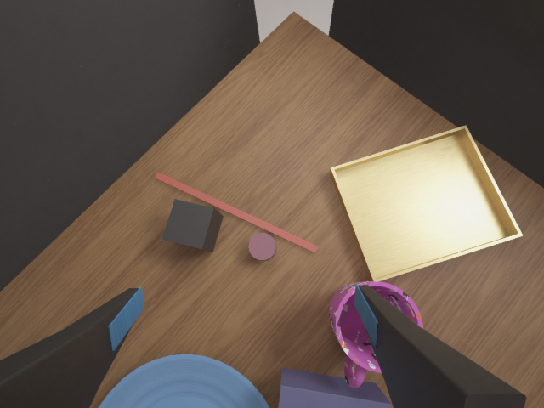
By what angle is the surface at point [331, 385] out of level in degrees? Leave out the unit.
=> 90
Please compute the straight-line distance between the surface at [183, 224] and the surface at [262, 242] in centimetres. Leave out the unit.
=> 10
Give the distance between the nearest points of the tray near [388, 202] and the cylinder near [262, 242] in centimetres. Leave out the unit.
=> 10
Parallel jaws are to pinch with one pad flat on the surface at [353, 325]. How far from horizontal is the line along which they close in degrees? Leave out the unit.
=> 90
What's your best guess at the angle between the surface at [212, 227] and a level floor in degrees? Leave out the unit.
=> 89
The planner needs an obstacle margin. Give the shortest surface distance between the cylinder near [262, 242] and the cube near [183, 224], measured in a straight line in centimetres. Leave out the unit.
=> 5
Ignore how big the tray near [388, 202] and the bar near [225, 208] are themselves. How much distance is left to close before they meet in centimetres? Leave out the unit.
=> 5
